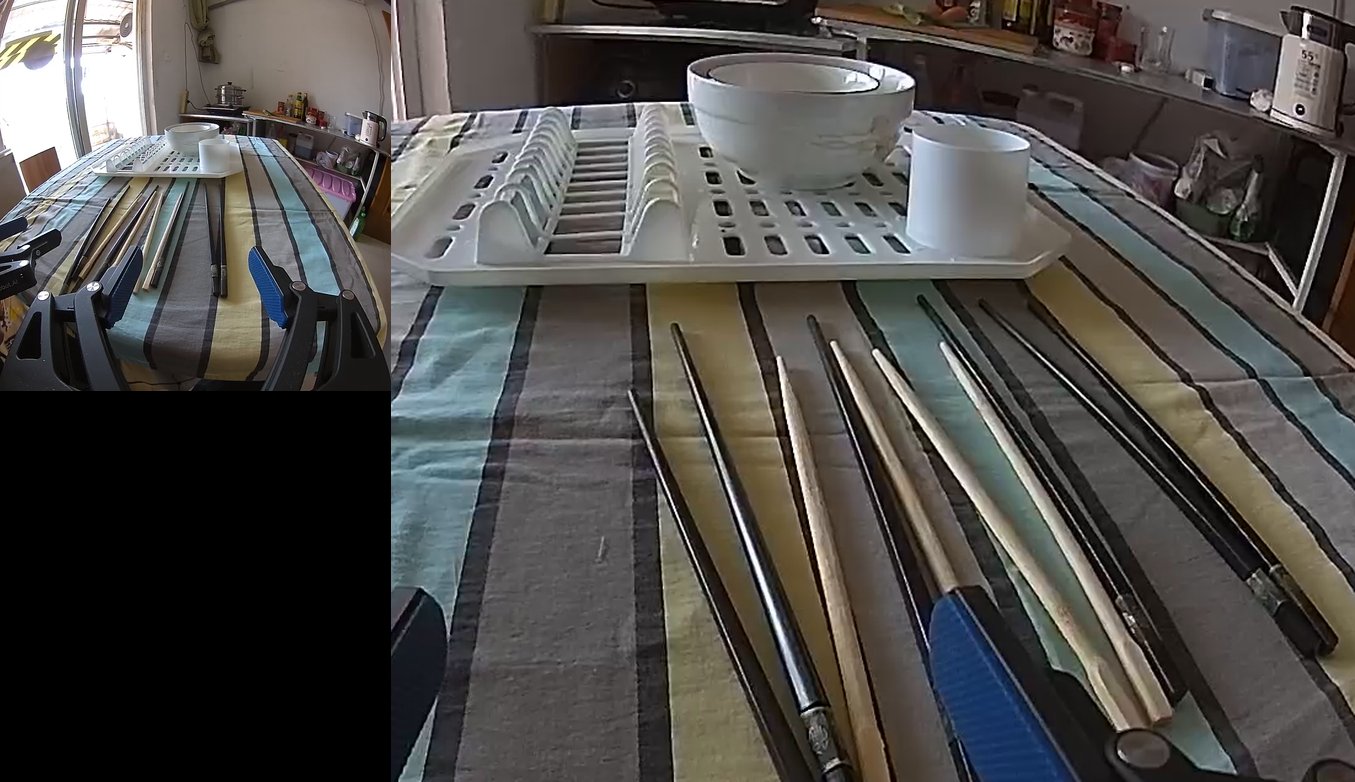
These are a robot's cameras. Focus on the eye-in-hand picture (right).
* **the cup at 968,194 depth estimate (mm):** 394
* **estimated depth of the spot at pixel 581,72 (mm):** 1617
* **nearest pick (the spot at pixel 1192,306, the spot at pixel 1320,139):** spot at pixel 1192,306
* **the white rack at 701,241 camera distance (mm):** 391
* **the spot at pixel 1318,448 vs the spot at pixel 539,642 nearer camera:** spot at pixel 539,642
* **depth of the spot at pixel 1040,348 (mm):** 358
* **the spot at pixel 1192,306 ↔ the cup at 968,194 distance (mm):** 162
